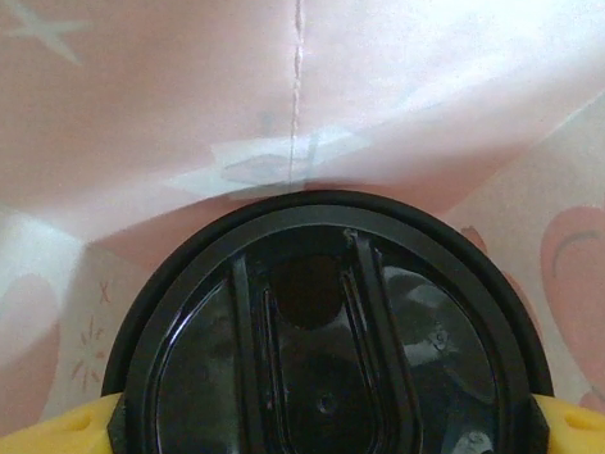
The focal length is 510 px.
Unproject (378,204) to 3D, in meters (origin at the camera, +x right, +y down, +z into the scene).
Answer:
(0.014, -0.004, 0.094)

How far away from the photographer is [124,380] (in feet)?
0.293

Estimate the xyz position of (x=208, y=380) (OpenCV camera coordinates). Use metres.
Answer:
(-0.016, 0.026, 0.085)

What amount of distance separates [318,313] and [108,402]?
40 millimetres

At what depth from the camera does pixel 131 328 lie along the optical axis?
90mm

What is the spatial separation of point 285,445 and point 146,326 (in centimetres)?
3.1

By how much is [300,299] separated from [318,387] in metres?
0.015

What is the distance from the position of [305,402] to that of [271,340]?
0.039ft

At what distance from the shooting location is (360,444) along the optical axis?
8.1 cm

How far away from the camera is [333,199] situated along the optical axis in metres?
0.094

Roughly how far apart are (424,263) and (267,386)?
0.034m

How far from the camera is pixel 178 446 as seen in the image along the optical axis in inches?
3.23

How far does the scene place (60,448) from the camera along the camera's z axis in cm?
7.3

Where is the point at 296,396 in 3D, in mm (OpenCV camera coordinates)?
(-1, 29, 84)

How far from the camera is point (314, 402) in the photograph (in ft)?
0.274

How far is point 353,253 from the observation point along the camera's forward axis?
0.288ft

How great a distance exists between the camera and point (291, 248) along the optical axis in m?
0.090
